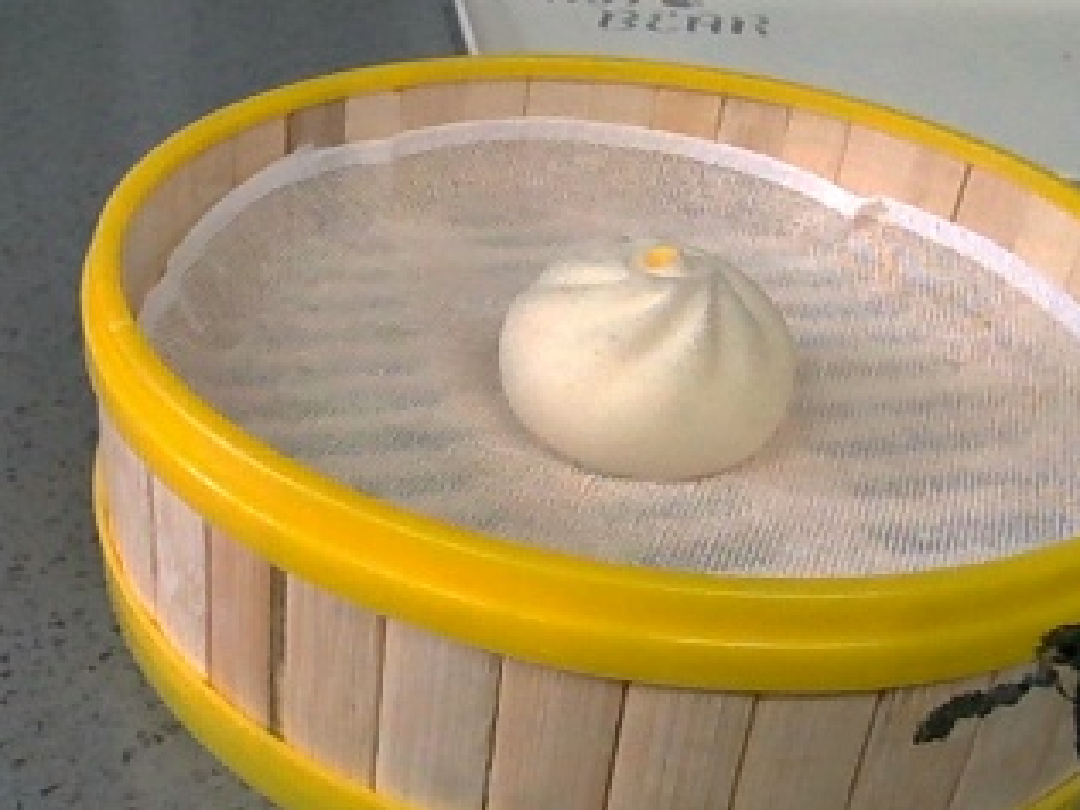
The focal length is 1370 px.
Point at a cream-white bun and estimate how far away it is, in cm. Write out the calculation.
Pixel: (644, 357)
Endpoints: (500, 362), (794, 362)
Span in the image = 794 − 500 = 294 px
Physical span ≈ 5.7 cm
Distance from the camera = focal length × physical span ÷ span in the image = 1370 × 5.7 ÷ 294 = 26.6 cm
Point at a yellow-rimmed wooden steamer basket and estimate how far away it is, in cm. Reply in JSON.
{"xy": [531, 726], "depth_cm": 19.1}
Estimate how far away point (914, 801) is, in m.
0.199
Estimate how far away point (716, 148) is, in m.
0.357
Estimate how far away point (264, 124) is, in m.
0.323
